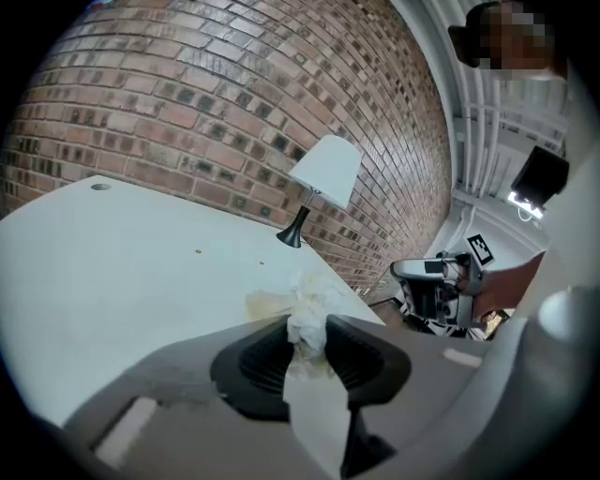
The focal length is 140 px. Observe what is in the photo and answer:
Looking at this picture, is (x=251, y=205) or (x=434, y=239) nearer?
(x=251, y=205)

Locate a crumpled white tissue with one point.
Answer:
[307,303]

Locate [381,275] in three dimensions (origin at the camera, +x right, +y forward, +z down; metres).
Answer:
(0.876, 1.483, 0.347)

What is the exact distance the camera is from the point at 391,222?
1.017 metres

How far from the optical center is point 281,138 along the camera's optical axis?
40.6 centimetres

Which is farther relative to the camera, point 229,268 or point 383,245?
point 383,245

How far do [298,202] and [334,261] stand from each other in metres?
0.475

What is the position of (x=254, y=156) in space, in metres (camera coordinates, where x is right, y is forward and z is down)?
(-0.160, 0.400, -0.286)

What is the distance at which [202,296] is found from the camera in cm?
15.3

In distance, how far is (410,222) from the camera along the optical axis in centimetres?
122.6

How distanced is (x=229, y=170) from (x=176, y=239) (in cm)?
28.8

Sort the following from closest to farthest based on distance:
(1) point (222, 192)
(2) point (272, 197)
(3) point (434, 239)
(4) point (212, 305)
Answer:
(4) point (212, 305)
(1) point (222, 192)
(2) point (272, 197)
(3) point (434, 239)

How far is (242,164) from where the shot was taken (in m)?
0.396

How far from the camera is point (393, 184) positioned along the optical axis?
798 mm

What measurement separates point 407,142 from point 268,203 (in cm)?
94.9

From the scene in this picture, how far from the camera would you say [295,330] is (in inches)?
3.77

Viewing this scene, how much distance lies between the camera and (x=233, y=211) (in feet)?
1.509

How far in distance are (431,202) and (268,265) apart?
1975 mm
